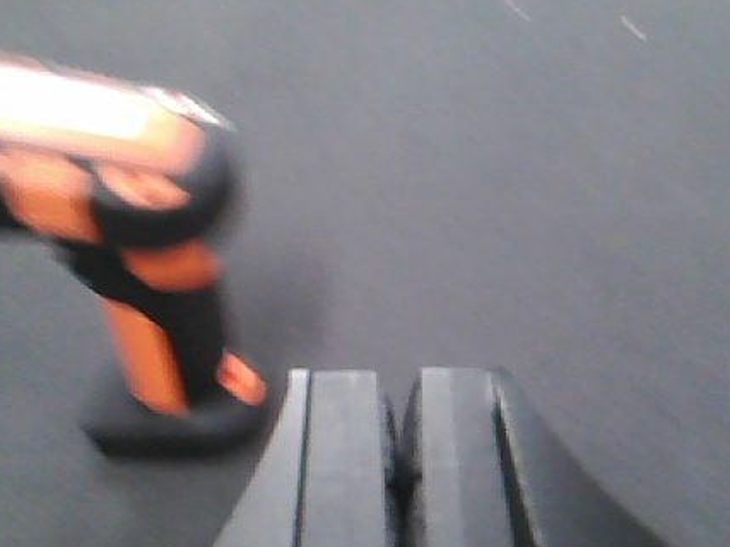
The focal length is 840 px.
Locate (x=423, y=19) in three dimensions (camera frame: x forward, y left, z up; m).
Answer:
(0.680, -0.047, 0.208)

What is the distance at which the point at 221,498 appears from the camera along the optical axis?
14.62 inches

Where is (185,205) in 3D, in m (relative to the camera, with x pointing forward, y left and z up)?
(0.285, 0.060, 0.023)

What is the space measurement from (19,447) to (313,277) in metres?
0.16

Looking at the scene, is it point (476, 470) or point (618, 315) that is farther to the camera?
point (618, 315)

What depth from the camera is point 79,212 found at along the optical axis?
27.6 centimetres

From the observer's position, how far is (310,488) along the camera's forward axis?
92 millimetres

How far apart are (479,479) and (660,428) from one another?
317 mm

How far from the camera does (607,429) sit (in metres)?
0.39

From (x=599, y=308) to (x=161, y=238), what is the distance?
9.53 inches

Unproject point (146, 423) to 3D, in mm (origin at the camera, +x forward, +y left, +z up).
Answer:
(372, 93, -63)

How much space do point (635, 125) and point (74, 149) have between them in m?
0.39

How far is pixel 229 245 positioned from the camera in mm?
493

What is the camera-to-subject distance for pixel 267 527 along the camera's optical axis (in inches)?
3.45

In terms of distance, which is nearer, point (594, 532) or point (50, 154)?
point (594, 532)

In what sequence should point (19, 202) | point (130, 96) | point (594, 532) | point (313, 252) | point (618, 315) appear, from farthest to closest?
point (313, 252), point (618, 315), point (130, 96), point (19, 202), point (594, 532)

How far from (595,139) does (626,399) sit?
0.686 ft

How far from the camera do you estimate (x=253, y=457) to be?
0.39 m

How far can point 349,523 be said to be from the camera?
87 mm

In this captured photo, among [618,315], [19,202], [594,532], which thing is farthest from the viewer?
[618,315]

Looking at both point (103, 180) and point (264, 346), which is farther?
point (264, 346)

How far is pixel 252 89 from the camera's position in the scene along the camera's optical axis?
61.5cm

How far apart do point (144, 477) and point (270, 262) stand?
142 millimetres
